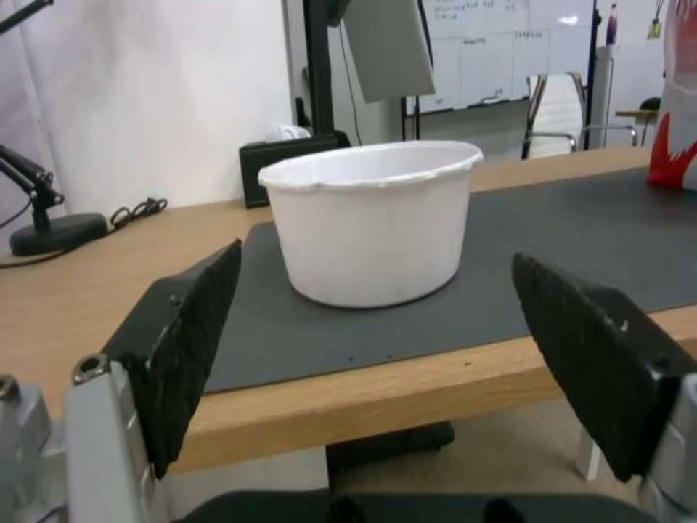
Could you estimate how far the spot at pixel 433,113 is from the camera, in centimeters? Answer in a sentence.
Looking through the camera, the spot at pixel 433,113 is about 291.6 centimeters away.
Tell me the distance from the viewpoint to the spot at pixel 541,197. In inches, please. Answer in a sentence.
From the viewpoint of this photo, the spot at pixel 541,197 is 22.5 inches away.
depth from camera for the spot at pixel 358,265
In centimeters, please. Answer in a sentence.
The camera is separated from the spot at pixel 358,265 by 30.3 centimeters.
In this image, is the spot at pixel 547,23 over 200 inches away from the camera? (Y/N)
N
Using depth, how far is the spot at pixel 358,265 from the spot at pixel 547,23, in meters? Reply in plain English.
Straight-line distance, the spot at pixel 358,265 to the spot at pixel 547,23: 3.406 meters.
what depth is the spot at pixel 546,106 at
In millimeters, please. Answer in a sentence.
The spot at pixel 546,106 sits 2497 millimeters from the camera.
